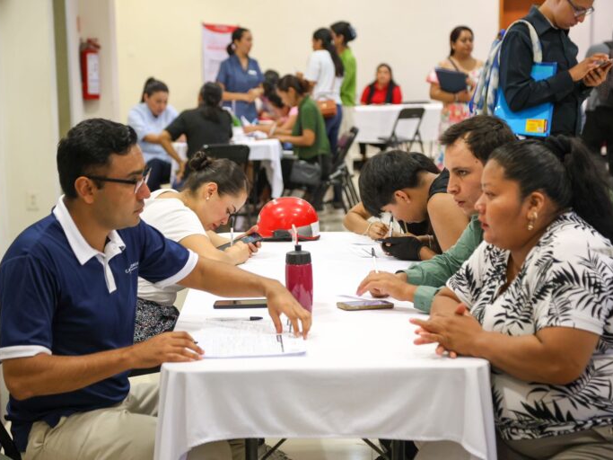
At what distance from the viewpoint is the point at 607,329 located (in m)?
1.71

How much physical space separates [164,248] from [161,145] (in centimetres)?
580

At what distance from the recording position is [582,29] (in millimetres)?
13062

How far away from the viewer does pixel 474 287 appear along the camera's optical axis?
2142mm

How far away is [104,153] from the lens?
77.9 inches

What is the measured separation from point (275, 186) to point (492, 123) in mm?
5255

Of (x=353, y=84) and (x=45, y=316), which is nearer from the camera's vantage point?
(x=45, y=316)

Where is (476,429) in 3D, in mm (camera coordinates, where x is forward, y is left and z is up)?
(1745, -355, -418)

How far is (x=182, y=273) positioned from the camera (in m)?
2.33

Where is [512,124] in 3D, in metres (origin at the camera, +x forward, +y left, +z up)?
(3.47, -0.86, 0.44)

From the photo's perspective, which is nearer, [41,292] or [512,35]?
[41,292]

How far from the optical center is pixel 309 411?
1.80 meters

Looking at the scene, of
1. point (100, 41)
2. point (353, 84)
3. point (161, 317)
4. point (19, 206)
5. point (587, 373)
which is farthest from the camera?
point (353, 84)

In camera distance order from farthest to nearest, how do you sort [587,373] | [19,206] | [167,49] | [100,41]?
1. [167,49]
2. [100,41]
3. [19,206]
4. [587,373]

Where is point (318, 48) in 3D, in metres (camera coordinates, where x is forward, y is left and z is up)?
(8.87, -0.12, 1.93)

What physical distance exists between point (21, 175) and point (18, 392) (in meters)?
4.69

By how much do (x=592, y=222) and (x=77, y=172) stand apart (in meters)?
1.20

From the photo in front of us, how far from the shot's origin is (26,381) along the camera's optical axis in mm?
1810

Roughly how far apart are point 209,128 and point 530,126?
429 cm

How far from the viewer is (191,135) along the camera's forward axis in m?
7.35

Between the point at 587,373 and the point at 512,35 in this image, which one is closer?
the point at 587,373

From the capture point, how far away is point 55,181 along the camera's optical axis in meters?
6.28

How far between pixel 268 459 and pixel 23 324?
48.8 inches
